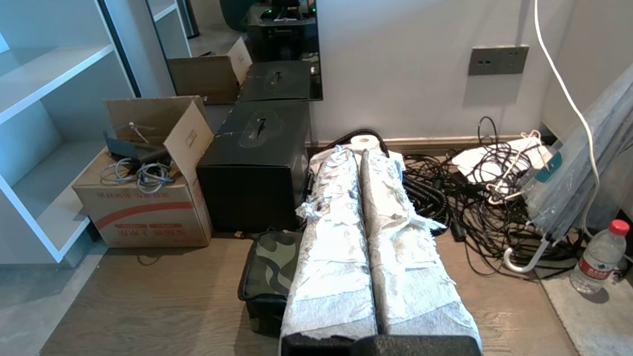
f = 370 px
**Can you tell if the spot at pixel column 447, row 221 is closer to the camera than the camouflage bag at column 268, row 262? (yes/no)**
No.

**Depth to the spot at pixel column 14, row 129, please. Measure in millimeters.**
Estimated at 1171 millimeters.

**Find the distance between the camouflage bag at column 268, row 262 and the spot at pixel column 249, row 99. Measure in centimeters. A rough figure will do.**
My estimate is 67 centimeters.

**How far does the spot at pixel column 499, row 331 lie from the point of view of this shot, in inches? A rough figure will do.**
The spot at pixel column 499, row 331 sits about 31 inches away.

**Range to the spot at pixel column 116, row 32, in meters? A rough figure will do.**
1.15 meters.

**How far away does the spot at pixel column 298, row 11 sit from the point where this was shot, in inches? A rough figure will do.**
That's 44 inches.

